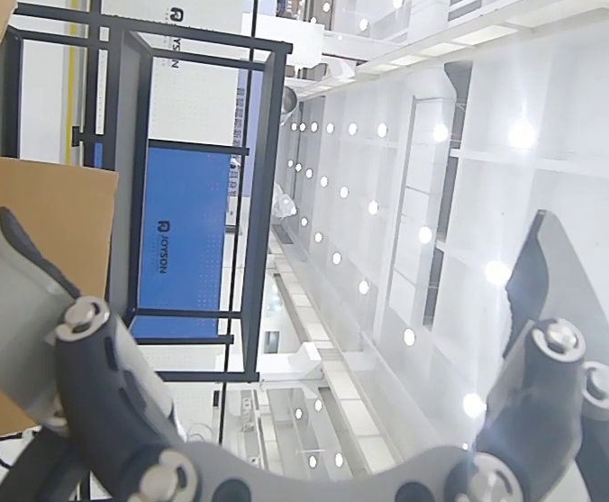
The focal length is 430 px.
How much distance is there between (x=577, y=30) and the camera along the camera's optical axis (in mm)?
3858

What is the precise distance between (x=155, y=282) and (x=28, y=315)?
331.1 cm

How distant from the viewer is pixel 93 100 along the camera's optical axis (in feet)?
9.36

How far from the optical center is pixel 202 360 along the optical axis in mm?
3595

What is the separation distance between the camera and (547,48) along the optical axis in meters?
3.98

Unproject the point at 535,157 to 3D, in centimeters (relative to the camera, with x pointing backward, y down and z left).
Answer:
(-413.0, -92.8, -232.1)

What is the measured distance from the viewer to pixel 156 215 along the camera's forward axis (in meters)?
3.06

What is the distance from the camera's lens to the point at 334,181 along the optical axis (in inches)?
273.17

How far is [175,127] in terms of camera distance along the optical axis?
2915 mm

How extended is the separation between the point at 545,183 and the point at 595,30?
1550 mm

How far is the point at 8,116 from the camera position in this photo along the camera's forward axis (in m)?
1.14

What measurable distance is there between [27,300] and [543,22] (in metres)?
5.14

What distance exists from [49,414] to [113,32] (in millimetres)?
937

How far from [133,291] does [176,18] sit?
221.0 cm

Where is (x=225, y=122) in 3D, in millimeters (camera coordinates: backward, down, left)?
(-2969, -899, 554)

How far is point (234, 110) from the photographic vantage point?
9.693 ft

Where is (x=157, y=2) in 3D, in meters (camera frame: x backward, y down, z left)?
(-2.704, -1.643, 0.986)

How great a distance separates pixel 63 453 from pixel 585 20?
518.4 centimetres
